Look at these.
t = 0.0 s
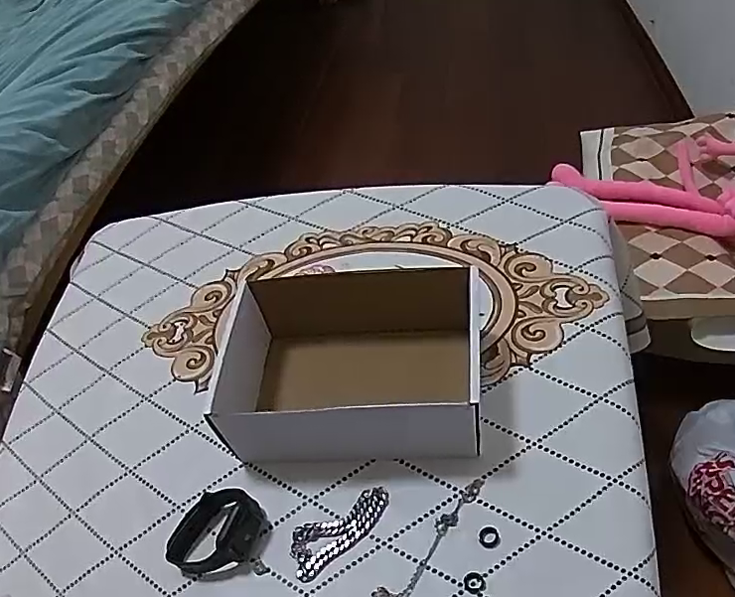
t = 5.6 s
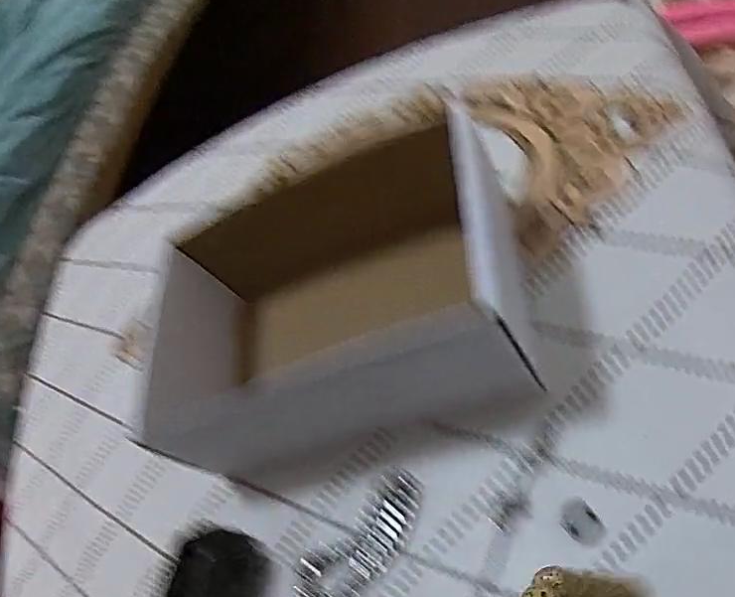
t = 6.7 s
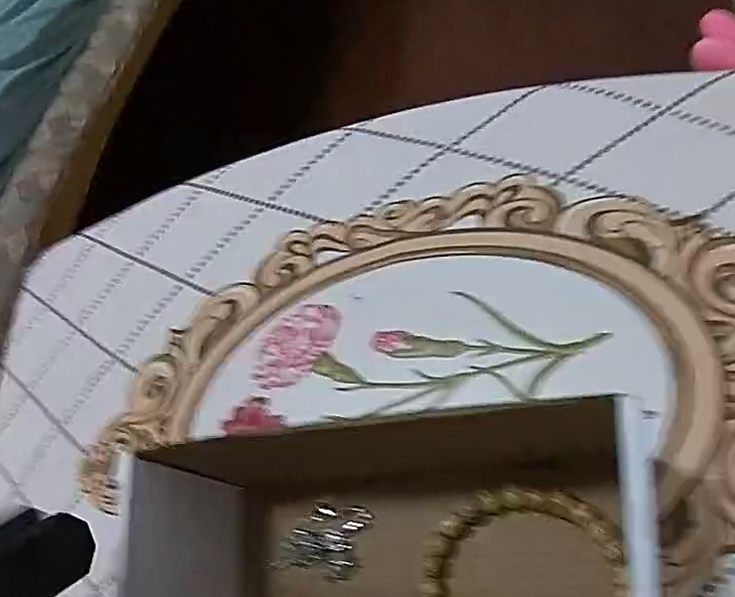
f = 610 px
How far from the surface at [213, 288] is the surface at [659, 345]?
9.2 in
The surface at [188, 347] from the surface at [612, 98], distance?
9.9 in
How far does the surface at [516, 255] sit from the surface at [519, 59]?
33.1 in
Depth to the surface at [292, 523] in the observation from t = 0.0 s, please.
16.0 in
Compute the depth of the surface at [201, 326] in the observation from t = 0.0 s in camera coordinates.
21.8 in
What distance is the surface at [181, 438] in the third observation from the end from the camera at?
18.7 in
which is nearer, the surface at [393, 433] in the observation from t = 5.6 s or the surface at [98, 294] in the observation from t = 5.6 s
the surface at [393, 433] in the observation from t = 5.6 s
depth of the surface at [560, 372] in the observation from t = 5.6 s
10.0 in
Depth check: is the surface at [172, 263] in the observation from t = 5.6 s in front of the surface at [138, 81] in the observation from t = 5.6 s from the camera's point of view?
yes
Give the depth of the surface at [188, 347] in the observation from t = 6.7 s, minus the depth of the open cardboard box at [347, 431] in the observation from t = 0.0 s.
-2.7 in
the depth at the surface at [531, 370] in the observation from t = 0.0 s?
17.9 in
